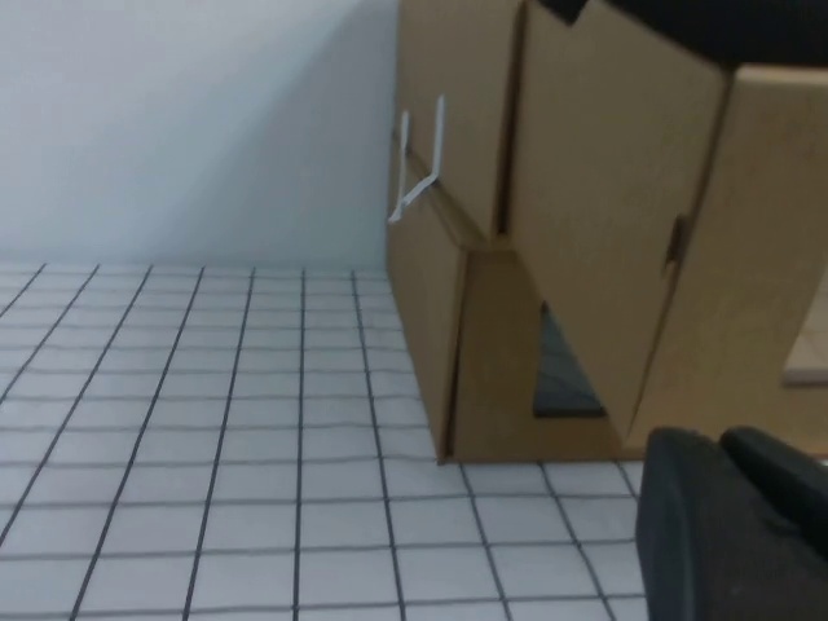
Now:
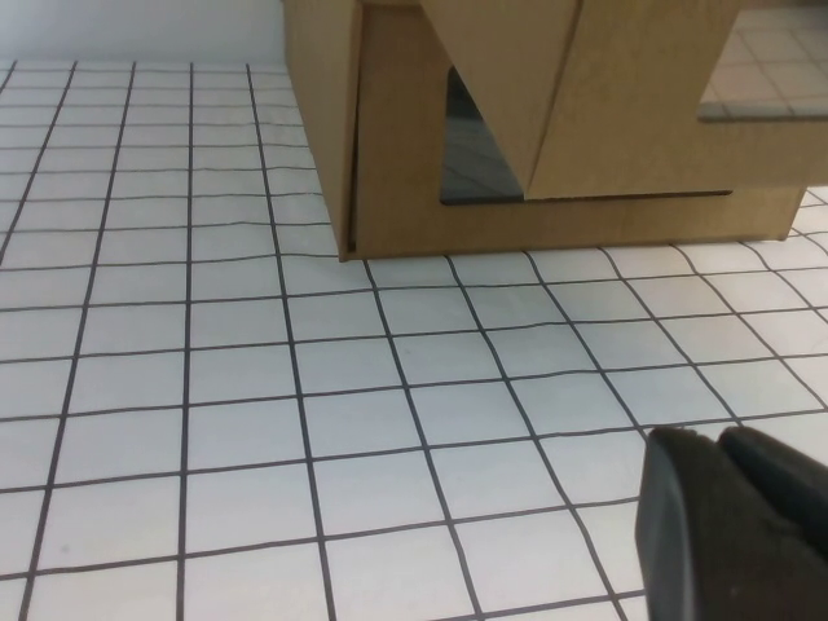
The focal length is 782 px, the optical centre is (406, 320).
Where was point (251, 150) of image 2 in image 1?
[355, 354]
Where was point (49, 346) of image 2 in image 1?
[175, 541]
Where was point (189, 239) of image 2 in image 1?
[300, 439]
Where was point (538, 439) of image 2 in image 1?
out of view
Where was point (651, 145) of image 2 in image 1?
[742, 400]
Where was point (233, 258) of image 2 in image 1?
[339, 458]
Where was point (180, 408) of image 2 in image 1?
[290, 610]
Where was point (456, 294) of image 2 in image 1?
[549, 504]
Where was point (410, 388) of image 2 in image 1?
[509, 602]
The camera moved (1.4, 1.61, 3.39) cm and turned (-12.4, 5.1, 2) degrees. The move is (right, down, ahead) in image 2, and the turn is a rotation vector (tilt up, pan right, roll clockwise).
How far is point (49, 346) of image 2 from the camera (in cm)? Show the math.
In image 1: (175, 541)
Lens distortion: small
With the camera's turn undone = (175, 541) rotated by (12.4, -5.1, -2) degrees = (112, 379)
Parallax in x = 112 − 49 = 63 px
Pixels from centre = 112 − 406 = -294 px
Depth = (focal length × move right − pixels from centre × move ahead) ÷ parallax = (782 × 1.4 − (-294) × 3.39) ÷ 63 = (1094.8 − (-996.66)) ÷ 63 = 2091.46 ÷ 63 = 33.2 cm
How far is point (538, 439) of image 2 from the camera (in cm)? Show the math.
In image 1: out of view, so can't triangulate
Estimated depth ≈ 31.4 cm
